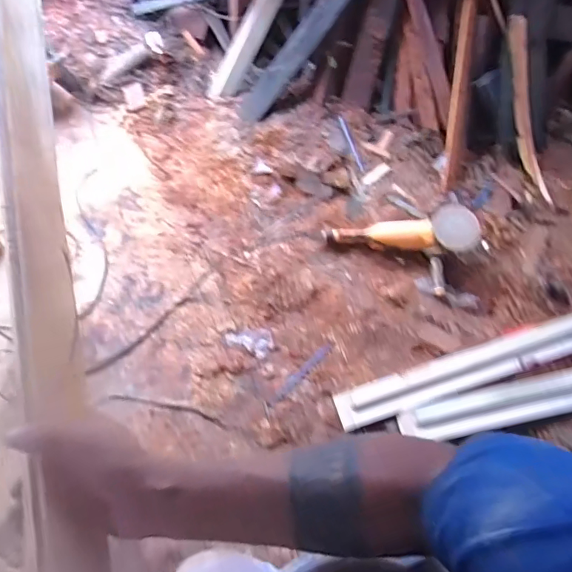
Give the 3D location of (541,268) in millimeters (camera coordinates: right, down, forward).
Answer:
(884, -65, 1648)

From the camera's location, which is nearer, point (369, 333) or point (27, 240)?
point (27, 240)

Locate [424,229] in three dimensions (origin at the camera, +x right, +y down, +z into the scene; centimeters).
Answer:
(46.3, -19.5, 156.8)

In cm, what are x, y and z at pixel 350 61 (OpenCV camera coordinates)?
(26.5, -92.6, 184.1)

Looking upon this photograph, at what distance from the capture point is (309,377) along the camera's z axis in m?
1.478

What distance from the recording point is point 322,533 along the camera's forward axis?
0.381 m

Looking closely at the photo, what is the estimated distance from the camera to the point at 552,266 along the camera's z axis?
164.9cm

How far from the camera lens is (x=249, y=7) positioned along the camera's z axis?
1.794m

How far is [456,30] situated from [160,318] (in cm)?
159.0

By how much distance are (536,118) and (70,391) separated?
1.990m

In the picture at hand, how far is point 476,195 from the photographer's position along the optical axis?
1.842m

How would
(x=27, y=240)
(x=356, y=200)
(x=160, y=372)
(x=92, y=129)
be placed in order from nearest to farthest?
(x=27, y=240) → (x=160, y=372) → (x=356, y=200) → (x=92, y=129)

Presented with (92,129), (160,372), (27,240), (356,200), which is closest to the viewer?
(27,240)

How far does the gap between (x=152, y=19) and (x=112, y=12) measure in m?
0.194

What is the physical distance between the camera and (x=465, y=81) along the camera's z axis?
176.7 cm

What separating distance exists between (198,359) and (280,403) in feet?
0.937

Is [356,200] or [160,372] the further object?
[356,200]

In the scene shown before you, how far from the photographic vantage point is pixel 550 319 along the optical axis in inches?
61.83

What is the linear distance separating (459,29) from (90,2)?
64.23 inches

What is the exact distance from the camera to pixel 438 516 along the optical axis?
0.329 meters

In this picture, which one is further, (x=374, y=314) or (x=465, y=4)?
(x=465, y=4)

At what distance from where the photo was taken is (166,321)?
153.2 cm

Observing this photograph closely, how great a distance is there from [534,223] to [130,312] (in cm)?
147.5
